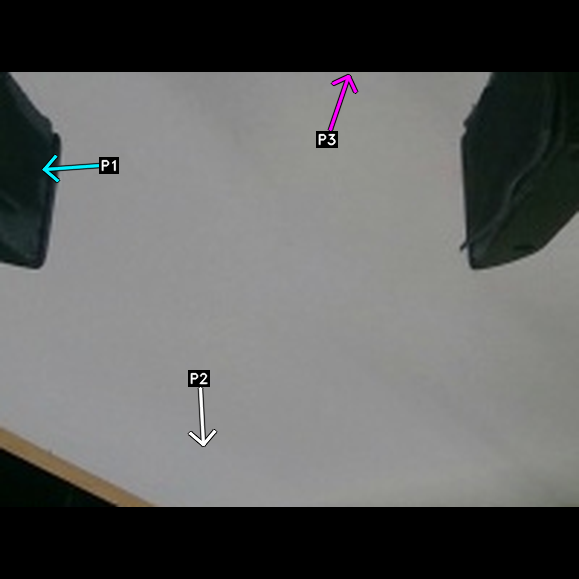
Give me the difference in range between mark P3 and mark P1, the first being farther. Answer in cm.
7.3
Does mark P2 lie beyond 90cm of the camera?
No.
